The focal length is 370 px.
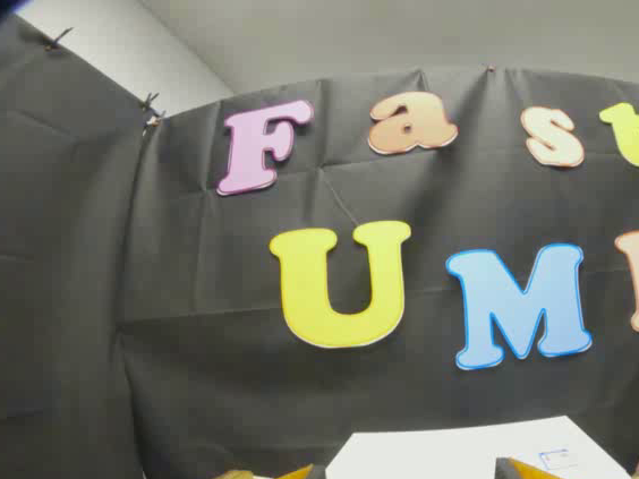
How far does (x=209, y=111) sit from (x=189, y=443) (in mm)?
1248

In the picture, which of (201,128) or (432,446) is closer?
(432,446)

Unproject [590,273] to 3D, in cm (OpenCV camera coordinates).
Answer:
(71.4, 7.3, 76.5)

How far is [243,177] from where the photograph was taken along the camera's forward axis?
1.11 meters

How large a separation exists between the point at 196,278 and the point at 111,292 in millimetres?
268

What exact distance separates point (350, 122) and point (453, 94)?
36.3 cm

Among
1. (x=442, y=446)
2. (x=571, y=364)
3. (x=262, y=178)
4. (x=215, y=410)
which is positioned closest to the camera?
(x=442, y=446)

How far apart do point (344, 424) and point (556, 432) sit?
1.650 feet

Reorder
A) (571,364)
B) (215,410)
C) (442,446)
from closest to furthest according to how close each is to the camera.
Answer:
1. (442,446)
2. (571,364)
3. (215,410)

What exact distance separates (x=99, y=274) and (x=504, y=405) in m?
1.15

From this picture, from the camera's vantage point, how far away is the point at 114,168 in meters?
1.05

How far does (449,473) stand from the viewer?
15.13 inches

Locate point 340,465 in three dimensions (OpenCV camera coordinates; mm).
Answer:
(15, 407, 476)

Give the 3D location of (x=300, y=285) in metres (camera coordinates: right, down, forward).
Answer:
(-0.049, 0.131, 0.913)

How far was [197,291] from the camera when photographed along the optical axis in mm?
950

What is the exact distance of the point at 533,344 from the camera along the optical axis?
743mm

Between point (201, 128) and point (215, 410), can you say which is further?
point (201, 128)

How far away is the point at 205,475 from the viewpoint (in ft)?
2.52

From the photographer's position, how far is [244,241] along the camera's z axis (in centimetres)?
100.0

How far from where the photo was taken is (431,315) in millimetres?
830

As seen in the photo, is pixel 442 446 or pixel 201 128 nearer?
pixel 442 446

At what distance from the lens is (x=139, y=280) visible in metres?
0.96

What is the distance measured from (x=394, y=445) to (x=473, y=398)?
12.20 inches
